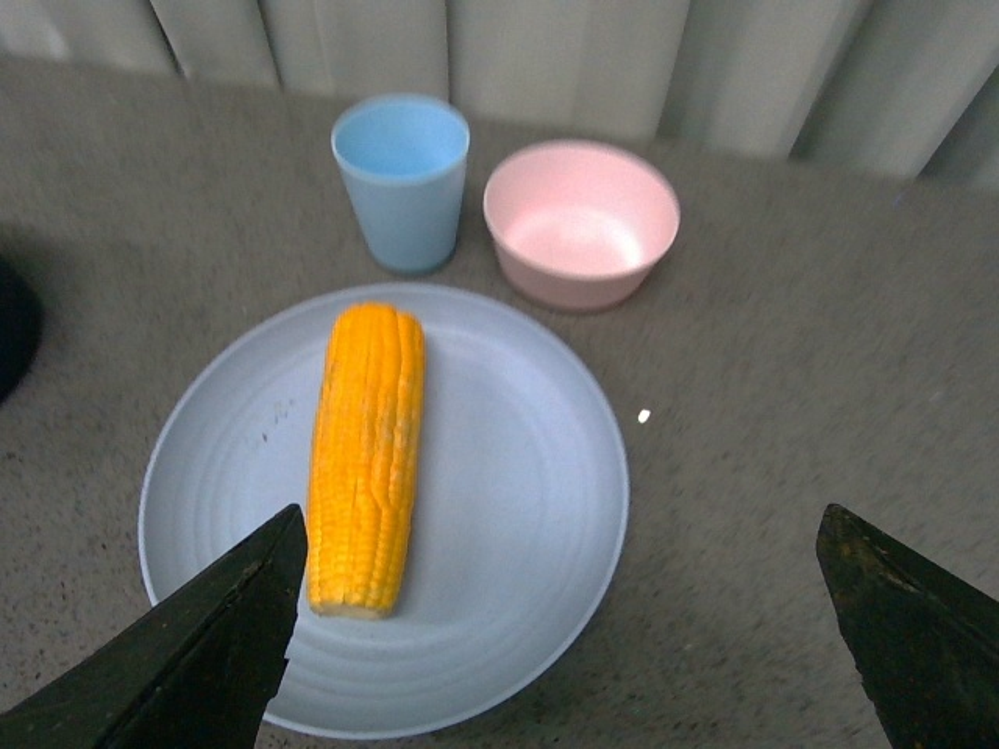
Tell me the horizontal and vertical moves to align the end effector with the cup at x=400, y=144. Measure in inches. -> The offset is 2.8 in left and 0.2 in up.
is the corn at x=366, y=437 left of the jaws -> yes
Along the gripper's forward direction, how far do the fingertips have left to the cup at x=400, y=144? Measure in inches. -> 13.1 in in the pointing direction.
How much farther forward along the gripper's axis is the corn at x=366, y=437 than the fingertips? Measure in inches. -> That'd be 6.0 in.
